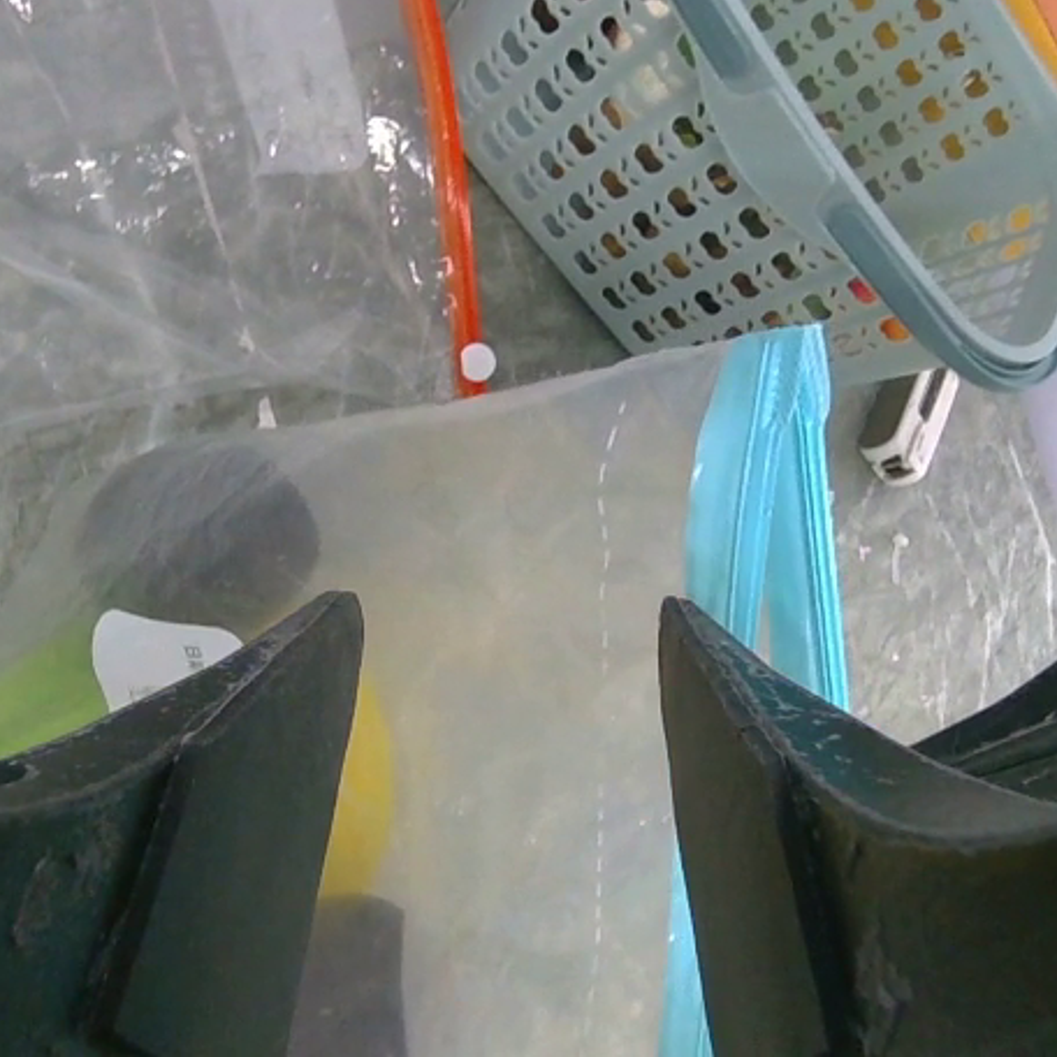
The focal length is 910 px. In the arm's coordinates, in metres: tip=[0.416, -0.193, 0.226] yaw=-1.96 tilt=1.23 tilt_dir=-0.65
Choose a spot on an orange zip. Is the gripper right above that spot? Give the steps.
Orange zip: at (443, 177)
Spot straight below the gripper: (202, 692)
Gap right in the picture ≈ 0.065 m
Gap up in the picture ≈ 0.211 m
Picture right, in the arm's axes = (cos(yaw), sin(yaw)) = (cos(-1.96), sin(-1.96)) = (-0.379, -0.925)
Picture up, in the arm's axes = (-sin(yaw), cos(yaw)) = (0.925, -0.379)
Move = gap right × picture right + gap up × picture up = 0.065 × (-0.379, -0.925) + 0.211 × (0.925, -0.379) = (0.171, -0.140) m
Goal = tip + move = (0.416, -0.193) + (0.171, -0.140) = (0.587, -0.333) m
Length of the move = √(0.171² + (-0.140)²) = 0.221 m
Lined up (within 0.02 m)? 0.221 ≥ 0.02, so no
